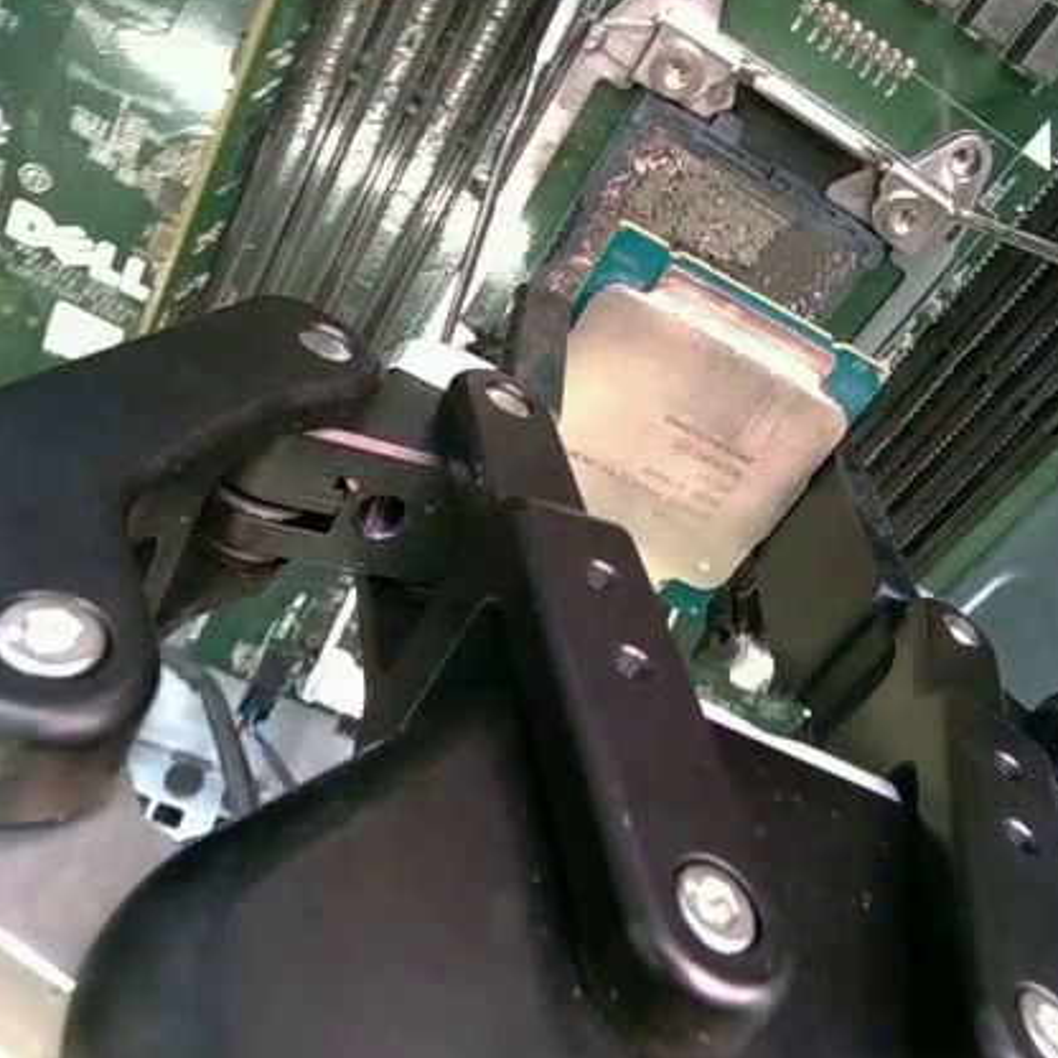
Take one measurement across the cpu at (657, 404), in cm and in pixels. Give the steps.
True size ≈ 4.2 cm
Edge pixels: (566, 351), (803, 491)
Size in the image = sqrt((803 - 566)^2 + (491 - 351)^2) = 275 px
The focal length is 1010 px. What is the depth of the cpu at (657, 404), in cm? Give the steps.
Depth = focal length * true size / size in the image = 1010 * 4.2 / 275 = 15.4 cm
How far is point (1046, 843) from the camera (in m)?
0.09
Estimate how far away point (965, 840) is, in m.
0.08
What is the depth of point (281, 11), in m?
0.14
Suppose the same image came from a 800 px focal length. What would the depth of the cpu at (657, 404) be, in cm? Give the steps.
Depth = focal length * true size / size in the image = 800 * 4.2 / 275 = 12.2 cm
